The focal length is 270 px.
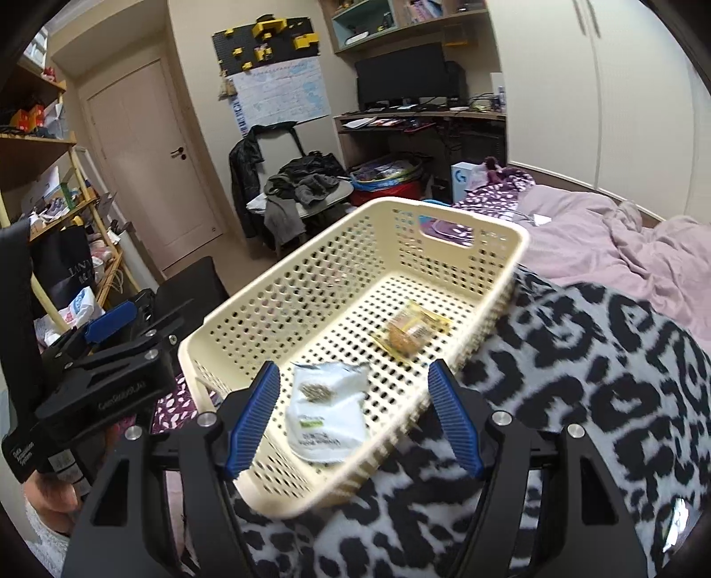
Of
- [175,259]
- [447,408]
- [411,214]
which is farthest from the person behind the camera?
[175,259]

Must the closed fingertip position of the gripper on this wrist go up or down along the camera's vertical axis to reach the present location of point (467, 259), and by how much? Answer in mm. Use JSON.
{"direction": "up", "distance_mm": 73}

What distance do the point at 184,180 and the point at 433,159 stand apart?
2266 millimetres

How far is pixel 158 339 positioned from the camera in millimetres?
111

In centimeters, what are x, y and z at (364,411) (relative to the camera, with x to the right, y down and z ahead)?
(0.9, 11.0, 23.6)

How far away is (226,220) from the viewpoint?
2.349 m

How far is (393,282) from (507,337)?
0.620 ft

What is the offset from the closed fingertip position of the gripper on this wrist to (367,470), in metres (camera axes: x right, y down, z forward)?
(0.007, 0.070, 0.010)

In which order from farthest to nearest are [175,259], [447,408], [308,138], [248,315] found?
[175,259]
[308,138]
[248,315]
[447,408]

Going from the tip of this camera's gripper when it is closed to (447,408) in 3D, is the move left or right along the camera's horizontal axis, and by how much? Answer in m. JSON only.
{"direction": "right", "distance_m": 0.033}

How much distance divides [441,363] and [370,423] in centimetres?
14.7

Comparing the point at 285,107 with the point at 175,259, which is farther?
the point at 175,259

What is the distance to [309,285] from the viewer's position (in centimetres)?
29.4

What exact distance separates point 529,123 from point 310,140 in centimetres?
162.5

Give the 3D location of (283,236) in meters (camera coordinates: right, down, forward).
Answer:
(-0.370, -0.295, 1.363)

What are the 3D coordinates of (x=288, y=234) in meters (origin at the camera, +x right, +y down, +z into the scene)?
(-0.337, -0.300, 1.338)

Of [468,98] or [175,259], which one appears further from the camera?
[175,259]

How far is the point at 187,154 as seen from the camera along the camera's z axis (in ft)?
6.589

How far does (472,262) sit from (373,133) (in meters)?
2.325

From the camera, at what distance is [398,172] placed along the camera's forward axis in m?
1.567

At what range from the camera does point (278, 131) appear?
1.498m

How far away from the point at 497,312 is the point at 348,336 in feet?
0.555

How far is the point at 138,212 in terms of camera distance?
195.3 cm

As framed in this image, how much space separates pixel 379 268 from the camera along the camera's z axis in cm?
36.2

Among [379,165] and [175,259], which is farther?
[175,259]

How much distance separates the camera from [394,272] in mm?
372

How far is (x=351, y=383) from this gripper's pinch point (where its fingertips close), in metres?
0.114
